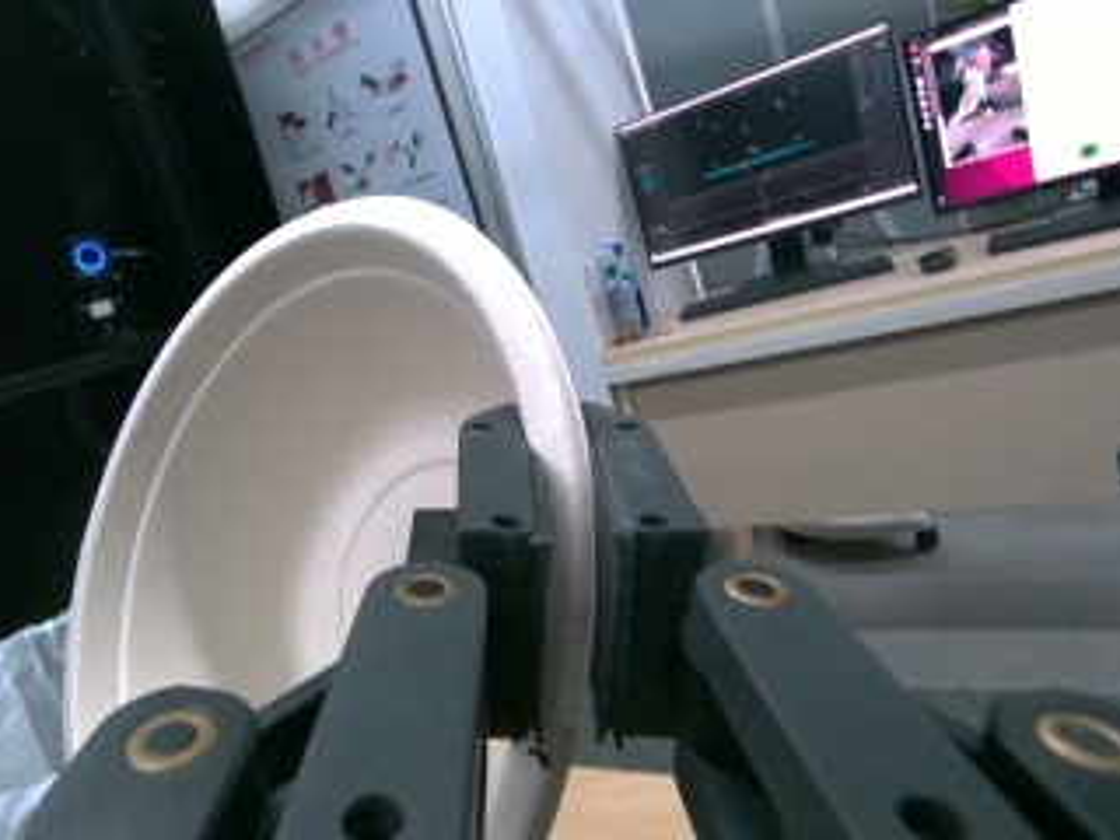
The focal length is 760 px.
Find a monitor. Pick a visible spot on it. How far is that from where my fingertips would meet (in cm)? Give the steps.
Where the fingertips would meet: pixel (544, 464), depth ≈ 11.2 cm
Monitor: pixel (771, 155), depth ≈ 166.8 cm
Ahead = object depth − fingertip depth = 166.8 − 11.2 = 155.6 cm
Right of the fingertips ≈ 62.3 cm
Down from the fingertips ≈ -58.8 cm
Straight-line distance = √(ahead² + right² + down²) = √(155.6² + 62.3² + (-58.8)²) = 177.6 cm
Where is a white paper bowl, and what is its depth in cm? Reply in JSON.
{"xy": [243, 491], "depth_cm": 20.3}
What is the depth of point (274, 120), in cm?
173.0
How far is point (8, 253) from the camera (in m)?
1.398
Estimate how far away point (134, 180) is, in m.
1.625
